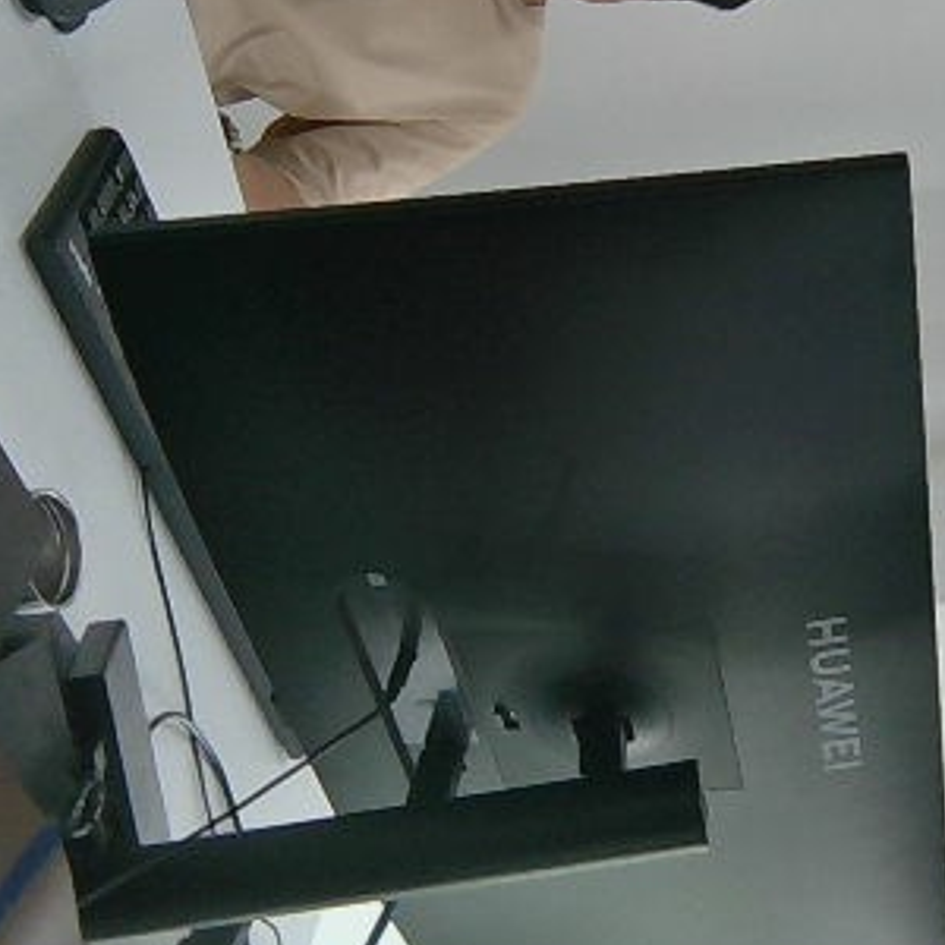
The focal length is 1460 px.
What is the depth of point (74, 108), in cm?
87.3
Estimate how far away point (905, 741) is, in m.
0.690
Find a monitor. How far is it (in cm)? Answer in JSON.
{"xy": [568, 448], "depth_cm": 59.3}
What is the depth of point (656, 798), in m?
0.628
